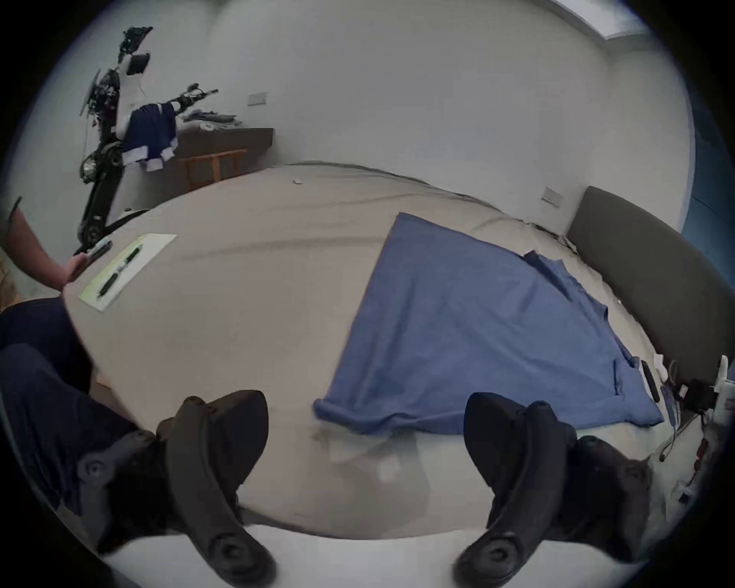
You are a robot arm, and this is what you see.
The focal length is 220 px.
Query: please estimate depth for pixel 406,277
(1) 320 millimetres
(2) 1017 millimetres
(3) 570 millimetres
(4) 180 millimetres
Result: 1
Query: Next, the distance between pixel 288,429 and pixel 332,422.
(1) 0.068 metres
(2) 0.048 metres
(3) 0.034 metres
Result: 3
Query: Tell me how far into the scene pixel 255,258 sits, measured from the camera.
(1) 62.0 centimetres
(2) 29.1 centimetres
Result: 2
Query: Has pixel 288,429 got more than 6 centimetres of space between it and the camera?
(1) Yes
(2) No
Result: 1
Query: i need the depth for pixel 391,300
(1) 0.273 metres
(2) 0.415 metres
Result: 1
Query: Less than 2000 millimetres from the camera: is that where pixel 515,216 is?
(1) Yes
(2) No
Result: 1
